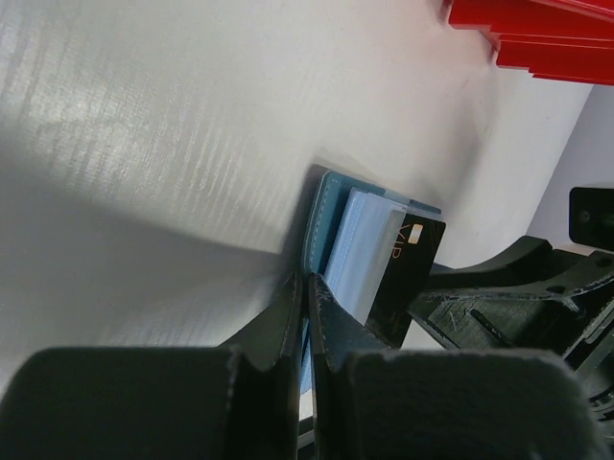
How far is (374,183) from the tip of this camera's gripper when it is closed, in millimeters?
71

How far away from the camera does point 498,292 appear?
0.670 feet

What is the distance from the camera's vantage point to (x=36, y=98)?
0.246 feet

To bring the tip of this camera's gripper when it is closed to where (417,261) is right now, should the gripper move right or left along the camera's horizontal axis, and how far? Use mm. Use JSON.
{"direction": "right", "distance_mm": 68}

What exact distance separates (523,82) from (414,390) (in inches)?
15.02

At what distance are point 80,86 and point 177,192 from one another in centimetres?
3.5

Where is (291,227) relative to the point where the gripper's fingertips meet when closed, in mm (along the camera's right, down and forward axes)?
(-1, -21, 2)

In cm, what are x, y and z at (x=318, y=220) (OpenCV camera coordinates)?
(0.8, -0.7, 14.8)

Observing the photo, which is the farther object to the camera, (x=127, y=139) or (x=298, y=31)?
(x=298, y=31)

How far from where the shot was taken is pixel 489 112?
284 millimetres

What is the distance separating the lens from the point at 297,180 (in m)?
0.14

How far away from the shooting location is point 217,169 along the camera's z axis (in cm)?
11.4

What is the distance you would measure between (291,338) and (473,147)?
258 mm

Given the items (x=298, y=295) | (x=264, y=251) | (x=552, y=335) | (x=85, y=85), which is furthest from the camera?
(x=552, y=335)

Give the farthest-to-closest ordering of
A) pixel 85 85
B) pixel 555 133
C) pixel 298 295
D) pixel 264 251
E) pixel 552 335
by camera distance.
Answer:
pixel 555 133 > pixel 552 335 > pixel 264 251 > pixel 298 295 > pixel 85 85

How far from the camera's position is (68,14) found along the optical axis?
74 mm

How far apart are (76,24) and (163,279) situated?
6.8cm

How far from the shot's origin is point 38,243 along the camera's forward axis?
3.36 inches

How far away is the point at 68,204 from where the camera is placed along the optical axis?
0.285ft

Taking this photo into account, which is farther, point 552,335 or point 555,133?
point 555,133

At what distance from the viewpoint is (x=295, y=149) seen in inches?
5.35

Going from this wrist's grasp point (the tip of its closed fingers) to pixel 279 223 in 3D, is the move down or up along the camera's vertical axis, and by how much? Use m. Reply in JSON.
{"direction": "up", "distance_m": 0.023}

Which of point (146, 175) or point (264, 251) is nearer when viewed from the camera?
point (146, 175)

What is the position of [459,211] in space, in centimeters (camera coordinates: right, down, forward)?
(13.5, -2.3, 31.5)

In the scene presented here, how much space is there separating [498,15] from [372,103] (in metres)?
0.07

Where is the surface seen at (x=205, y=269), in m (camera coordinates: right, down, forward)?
(-0.031, 0.010, 0.125)
